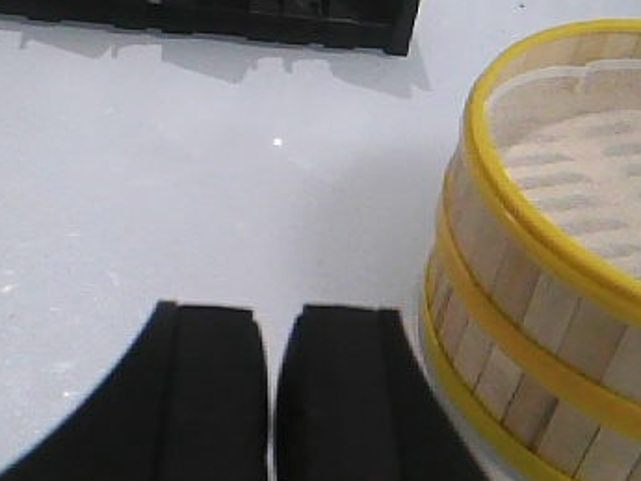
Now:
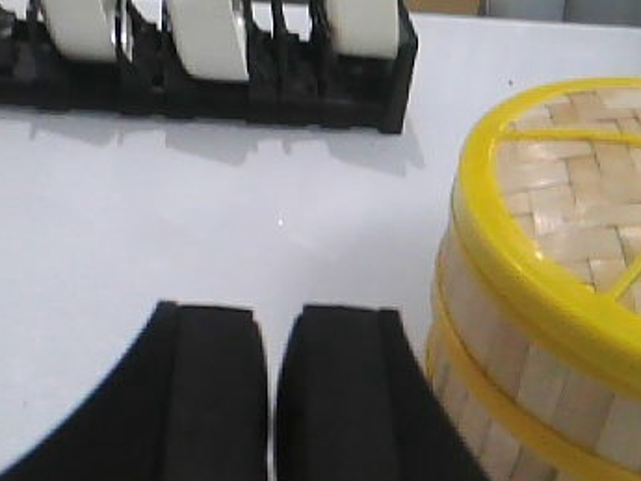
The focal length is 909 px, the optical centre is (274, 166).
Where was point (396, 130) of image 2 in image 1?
[402, 52]
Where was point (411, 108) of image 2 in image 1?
[418, 30]
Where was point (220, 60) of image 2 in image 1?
out of view
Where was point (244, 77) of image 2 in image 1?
out of view
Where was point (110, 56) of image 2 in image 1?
out of view
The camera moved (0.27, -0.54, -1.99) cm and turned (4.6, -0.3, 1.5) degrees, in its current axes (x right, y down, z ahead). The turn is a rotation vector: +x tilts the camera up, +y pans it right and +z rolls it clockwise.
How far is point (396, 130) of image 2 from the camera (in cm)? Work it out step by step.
In image 1: (402, 52)
Lens distortion: small
Corrected for the turn = (402, 52) rotated by (-4.6, 0.3, -1.5) degrees = (404, 122)
Parallax in x = 404 - 396 = 8 px, too small to triangulate
Estimated depth ≈ 70.5 cm
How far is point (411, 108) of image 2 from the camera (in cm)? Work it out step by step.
In image 1: (418, 30)
Lens distortion: small
Corrected for the turn = (418, 30) rotated by (-4.6, 0.3, -1.5) degrees = (419, 100)
Parallax in x = 419 - 411 = 8 px, too small to triangulate
Estimated depth ≈ 74.6 cm
